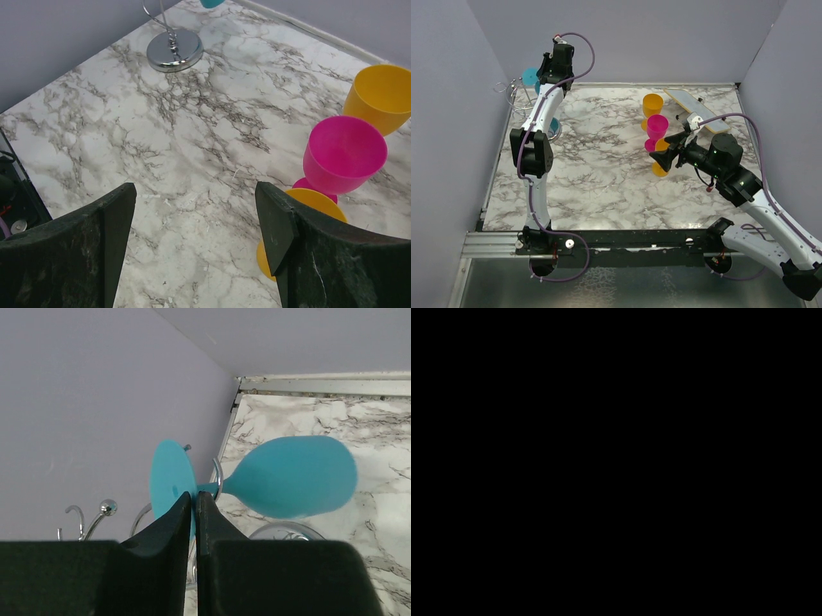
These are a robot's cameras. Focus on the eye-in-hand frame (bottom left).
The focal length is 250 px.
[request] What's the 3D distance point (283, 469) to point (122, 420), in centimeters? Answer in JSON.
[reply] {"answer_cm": 26.2}
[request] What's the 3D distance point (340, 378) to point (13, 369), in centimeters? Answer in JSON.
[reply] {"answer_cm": 41.5}
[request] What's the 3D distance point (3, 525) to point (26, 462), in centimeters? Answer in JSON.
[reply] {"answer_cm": 7.8}
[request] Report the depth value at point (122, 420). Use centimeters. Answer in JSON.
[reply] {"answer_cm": 36.3}
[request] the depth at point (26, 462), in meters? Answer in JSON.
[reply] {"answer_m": 0.290}
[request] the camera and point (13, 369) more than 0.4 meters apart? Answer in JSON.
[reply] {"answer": false}
